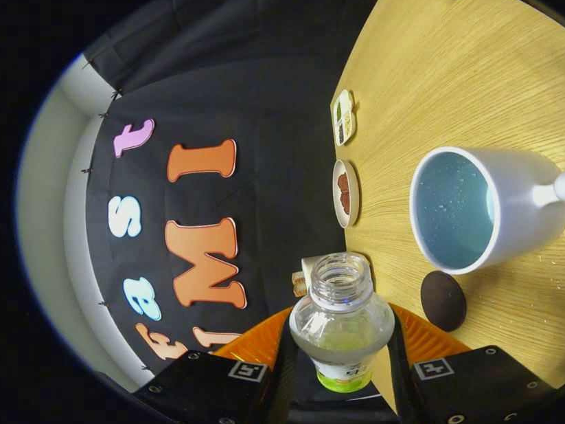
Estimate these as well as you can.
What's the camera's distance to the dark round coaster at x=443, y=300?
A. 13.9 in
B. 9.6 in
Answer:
B
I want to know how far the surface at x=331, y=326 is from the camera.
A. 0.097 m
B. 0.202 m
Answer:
A
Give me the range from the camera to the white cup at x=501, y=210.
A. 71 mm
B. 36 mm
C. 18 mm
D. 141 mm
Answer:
A
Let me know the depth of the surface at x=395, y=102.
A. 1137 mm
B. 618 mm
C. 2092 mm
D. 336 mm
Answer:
D
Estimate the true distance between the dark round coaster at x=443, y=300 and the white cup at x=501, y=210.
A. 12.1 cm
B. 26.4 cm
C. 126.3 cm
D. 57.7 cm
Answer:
B
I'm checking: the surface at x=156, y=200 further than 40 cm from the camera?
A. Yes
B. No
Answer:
A
